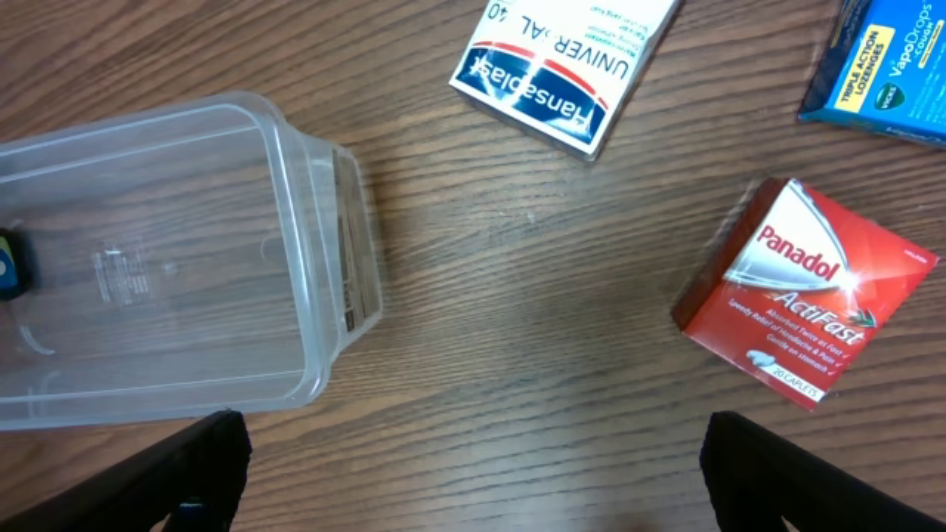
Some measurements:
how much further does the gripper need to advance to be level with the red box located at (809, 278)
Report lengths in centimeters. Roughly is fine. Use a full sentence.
In the pointing direction, the distance still to close between the jaws and the red box located at (809, 278) is 12 centimeters.
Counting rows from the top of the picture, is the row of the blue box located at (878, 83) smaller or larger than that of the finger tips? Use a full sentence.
The row number is smaller for the blue box located at (878, 83).
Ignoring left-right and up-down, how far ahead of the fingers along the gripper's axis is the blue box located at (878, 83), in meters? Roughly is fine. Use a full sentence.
The approach depth from the fingertips to the blue box located at (878, 83) is about 0.15 meters.
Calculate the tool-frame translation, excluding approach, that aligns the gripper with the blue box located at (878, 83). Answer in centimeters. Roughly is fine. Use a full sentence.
Aligning the claw with the blue box located at (878, 83) in the tool frame takes 17 centimeters right and 6 centimeters up.
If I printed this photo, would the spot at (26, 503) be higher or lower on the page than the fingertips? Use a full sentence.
The spot at (26, 503) is lower in the photo.
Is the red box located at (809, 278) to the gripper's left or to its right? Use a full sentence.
To center on the red box located at (809, 278), the arm must translate right.
